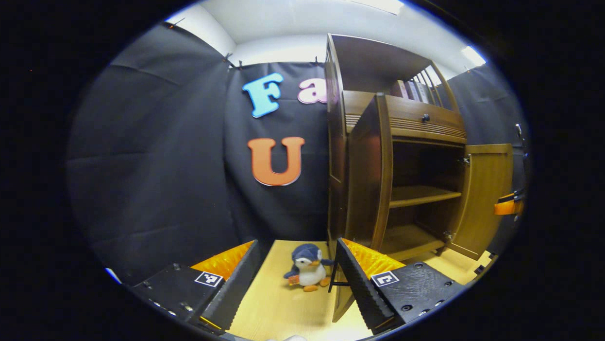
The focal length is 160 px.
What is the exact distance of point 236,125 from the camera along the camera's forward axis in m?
0.806

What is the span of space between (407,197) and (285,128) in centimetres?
70.6

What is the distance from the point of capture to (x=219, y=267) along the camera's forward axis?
0.266 feet

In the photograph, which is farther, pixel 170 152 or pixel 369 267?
pixel 170 152

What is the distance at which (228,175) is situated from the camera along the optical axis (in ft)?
2.733

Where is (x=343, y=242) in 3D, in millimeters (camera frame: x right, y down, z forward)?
(42, 82, 139)

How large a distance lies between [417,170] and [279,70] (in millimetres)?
1081

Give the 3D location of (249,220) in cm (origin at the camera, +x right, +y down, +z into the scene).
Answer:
(-31.5, 33.7, 84.4)

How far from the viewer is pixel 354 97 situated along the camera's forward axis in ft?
1.199

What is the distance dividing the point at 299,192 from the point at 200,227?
1.837ft

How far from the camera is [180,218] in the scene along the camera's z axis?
1.513 feet

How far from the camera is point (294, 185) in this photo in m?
0.837

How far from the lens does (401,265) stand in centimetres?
7.5

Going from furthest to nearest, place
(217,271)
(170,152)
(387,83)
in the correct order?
1. (387,83)
2. (170,152)
3. (217,271)

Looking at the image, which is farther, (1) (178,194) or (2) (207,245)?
(2) (207,245)

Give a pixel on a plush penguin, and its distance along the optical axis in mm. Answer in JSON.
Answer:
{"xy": [306, 272], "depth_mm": 397}

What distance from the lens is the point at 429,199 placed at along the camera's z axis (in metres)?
0.376

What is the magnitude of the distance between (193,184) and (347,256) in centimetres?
68.7
